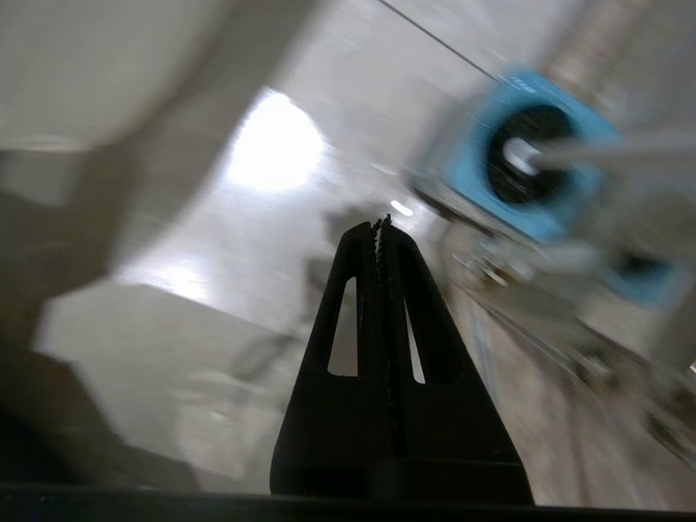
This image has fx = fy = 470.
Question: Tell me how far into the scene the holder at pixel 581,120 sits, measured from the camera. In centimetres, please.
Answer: roughly 34.9 centimetres

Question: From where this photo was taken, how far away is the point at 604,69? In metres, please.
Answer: roughly 0.474 metres

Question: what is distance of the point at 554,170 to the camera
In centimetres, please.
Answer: roughly 35.8 centimetres

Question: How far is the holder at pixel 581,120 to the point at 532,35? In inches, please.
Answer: roughly 6.8 inches

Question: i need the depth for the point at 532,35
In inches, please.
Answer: roughly 18.6 inches

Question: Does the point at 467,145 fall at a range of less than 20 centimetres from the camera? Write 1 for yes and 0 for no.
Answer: 0

